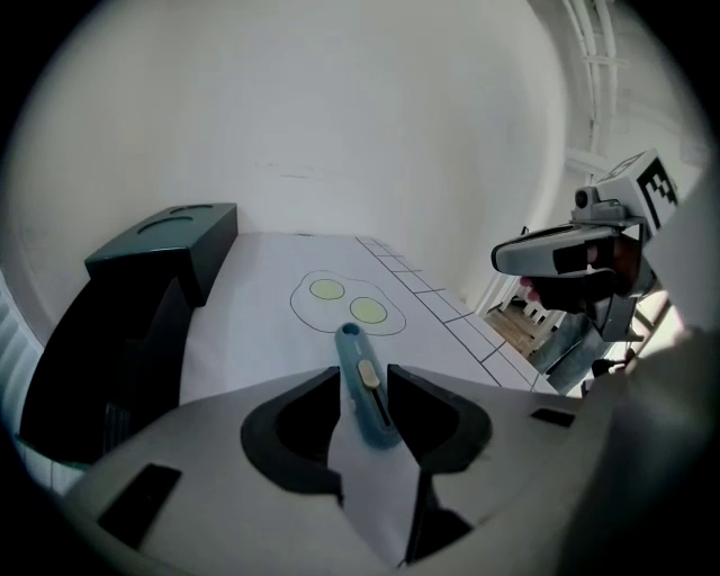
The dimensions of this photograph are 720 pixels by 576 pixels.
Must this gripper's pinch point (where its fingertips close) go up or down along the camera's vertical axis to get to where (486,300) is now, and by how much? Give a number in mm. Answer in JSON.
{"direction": "down", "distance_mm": 68}

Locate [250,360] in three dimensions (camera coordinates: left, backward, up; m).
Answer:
(0.090, -0.116, -0.060)

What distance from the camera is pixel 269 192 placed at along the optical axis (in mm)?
300

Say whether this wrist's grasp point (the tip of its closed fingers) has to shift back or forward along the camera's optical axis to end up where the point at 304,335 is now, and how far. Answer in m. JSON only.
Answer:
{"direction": "forward", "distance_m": 0.042}

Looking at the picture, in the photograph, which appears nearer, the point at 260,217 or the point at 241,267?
the point at 241,267

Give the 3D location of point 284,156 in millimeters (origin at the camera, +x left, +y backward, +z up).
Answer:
(155, -273, 260)

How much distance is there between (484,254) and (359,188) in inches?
32.42

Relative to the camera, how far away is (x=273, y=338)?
0.462ft

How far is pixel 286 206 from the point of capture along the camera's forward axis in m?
0.33

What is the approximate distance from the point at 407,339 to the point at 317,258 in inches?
7.99

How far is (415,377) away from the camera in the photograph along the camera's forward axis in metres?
0.08

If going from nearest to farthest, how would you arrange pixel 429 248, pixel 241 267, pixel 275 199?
pixel 241 267 < pixel 275 199 < pixel 429 248

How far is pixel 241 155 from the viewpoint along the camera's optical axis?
236 millimetres

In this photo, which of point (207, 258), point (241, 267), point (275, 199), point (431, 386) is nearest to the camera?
point (431, 386)

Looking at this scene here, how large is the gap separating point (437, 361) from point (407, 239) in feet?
1.45

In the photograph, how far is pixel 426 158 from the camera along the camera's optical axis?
1.285 ft

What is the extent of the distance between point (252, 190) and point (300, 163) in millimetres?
113

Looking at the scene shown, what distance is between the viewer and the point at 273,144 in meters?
0.25

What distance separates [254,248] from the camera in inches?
10.78

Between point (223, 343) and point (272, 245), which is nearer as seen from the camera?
point (223, 343)

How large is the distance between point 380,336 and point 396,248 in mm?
404

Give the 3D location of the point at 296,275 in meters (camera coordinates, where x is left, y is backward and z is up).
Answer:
(0.093, -0.233, 0.017)

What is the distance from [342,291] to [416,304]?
4.20 inches

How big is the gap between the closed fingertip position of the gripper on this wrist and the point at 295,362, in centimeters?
6.5

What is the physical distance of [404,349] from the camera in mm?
163

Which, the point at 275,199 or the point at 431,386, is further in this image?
the point at 275,199

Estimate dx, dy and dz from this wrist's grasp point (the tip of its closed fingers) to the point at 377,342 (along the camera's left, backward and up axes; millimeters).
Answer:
(-8, -54, -3)
